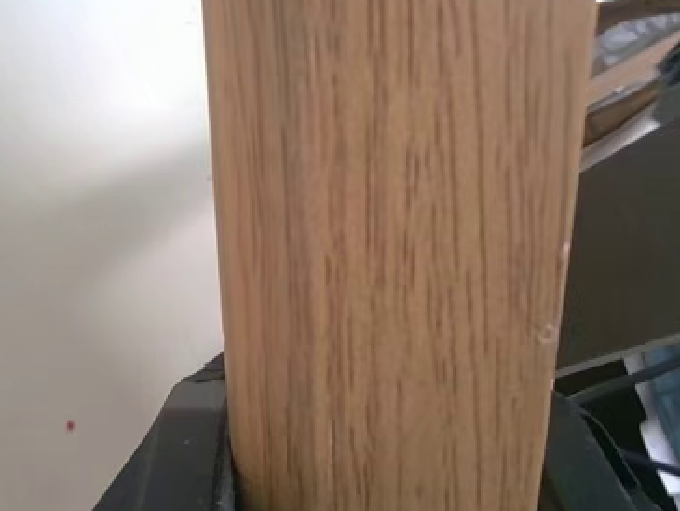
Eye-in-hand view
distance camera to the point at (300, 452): 6.1 centimeters
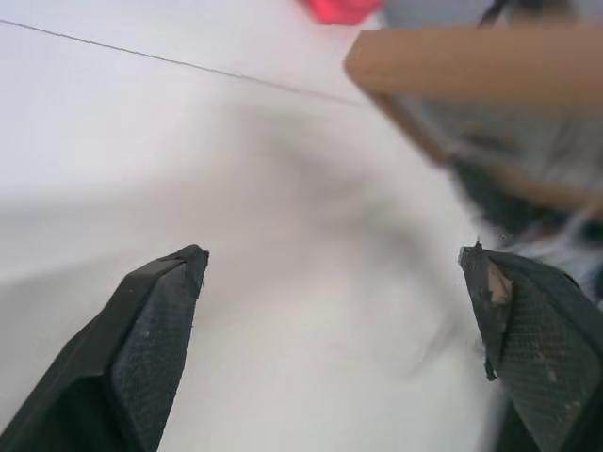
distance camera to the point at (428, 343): 34.8 centimeters
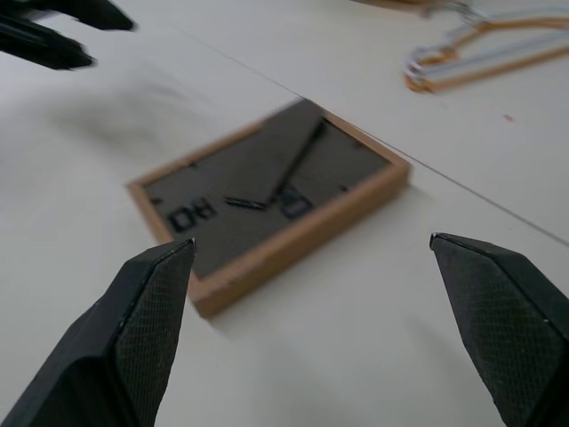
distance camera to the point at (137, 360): 6.4 centimeters
